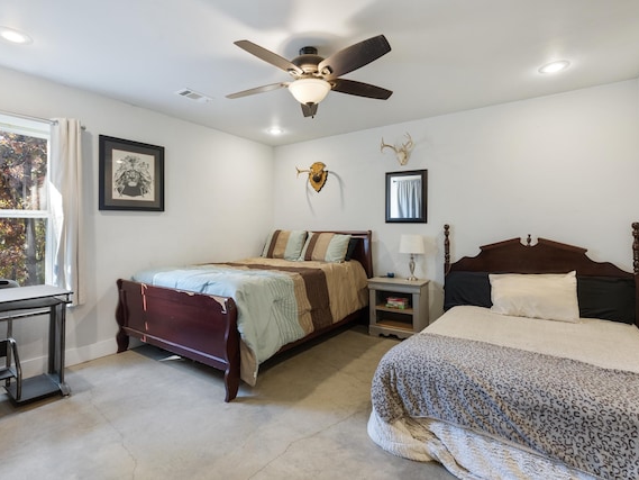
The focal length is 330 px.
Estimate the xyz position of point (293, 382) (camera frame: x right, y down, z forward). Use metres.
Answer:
(-0.21, 1.14, 2.65)

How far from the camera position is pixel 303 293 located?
9.98 ft

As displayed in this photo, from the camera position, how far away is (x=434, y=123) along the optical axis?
3.82 meters

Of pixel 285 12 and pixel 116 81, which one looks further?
pixel 116 81

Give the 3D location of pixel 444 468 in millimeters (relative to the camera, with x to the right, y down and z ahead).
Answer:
(631, 1155, 1694)

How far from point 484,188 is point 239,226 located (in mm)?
3072

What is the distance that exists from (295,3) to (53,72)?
2.18m

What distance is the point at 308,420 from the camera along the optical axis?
2.11 m

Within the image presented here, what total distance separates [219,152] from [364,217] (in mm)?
2079

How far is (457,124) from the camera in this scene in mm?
3674

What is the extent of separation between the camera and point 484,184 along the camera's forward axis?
353 centimetres

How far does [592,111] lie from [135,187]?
4.41 meters

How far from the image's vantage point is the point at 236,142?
4.54m

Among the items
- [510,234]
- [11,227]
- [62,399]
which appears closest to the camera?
[62,399]

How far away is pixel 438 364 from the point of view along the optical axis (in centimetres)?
176

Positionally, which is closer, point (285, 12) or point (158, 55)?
point (285, 12)

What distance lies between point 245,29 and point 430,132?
247 cm

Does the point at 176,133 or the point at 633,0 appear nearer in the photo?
the point at 633,0

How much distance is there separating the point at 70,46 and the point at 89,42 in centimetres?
18

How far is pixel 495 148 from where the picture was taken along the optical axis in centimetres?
347

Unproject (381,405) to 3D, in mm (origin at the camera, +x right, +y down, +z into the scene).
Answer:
(340, 913, 1840)

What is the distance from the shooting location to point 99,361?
303 cm

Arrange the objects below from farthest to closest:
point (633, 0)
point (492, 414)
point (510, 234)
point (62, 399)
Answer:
point (510, 234), point (62, 399), point (633, 0), point (492, 414)
